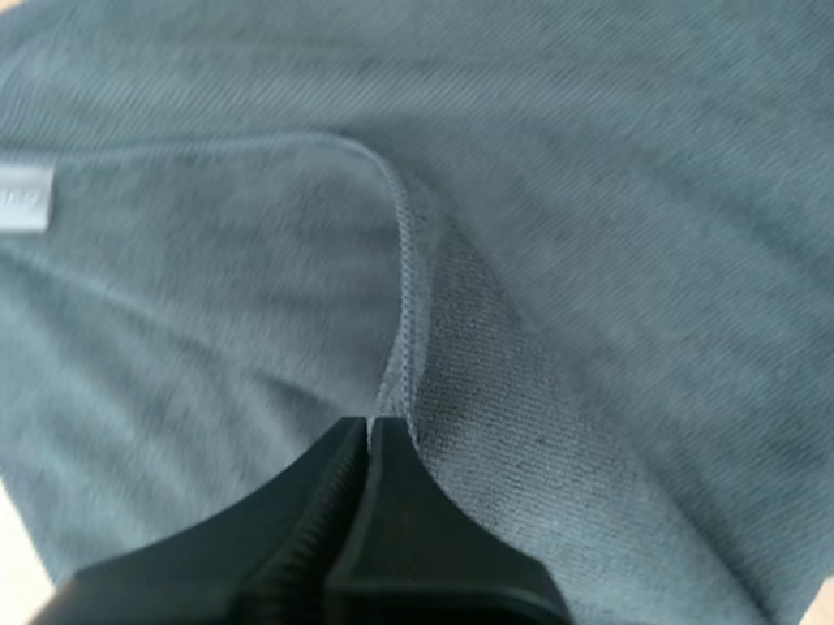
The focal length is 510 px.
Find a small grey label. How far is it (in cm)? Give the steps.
Pixel: (24, 185)
Edge pixels: (26, 167), (26, 232)
Apparent size = 232 − 167 = 65 px
True size ≈ 2.6 cm
Distance = focal length × true size ÷ apparent size = 510 × 2.6 ÷ 65 = 20.4 cm
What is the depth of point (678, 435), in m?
0.185
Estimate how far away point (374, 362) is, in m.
0.193
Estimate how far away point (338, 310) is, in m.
0.194
